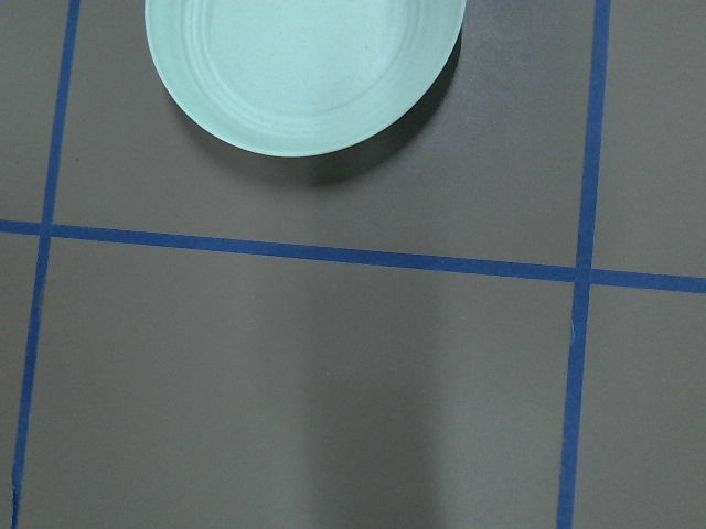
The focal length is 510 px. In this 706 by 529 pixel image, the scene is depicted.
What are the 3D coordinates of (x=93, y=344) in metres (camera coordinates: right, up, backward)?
(-0.207, -0.065, -0.405)

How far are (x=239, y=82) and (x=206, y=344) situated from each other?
20.1 cm

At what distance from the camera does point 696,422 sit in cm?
33.3

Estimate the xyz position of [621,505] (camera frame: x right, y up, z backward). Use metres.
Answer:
(0.179, -0.162, -0.338)

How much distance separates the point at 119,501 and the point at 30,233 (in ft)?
0.750

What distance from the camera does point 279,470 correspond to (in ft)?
1.236

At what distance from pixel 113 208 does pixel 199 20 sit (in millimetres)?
162

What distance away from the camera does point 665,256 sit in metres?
0.340

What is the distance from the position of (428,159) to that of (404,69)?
0.066 meters

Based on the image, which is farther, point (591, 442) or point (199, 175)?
point (199, 175)

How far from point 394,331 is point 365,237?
0.071 meters

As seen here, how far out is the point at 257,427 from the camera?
1.249ft

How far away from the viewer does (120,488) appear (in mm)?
396

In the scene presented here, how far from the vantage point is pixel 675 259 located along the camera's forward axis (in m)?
0.339

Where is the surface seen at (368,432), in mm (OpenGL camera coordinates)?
(11, -123, -367)

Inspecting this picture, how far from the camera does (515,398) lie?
13.85 inches

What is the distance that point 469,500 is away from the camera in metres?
0.354

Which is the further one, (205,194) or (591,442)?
(205,194)

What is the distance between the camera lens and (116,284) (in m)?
0.404

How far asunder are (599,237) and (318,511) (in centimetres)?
27.9

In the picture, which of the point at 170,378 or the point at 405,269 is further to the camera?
the point at 170,378
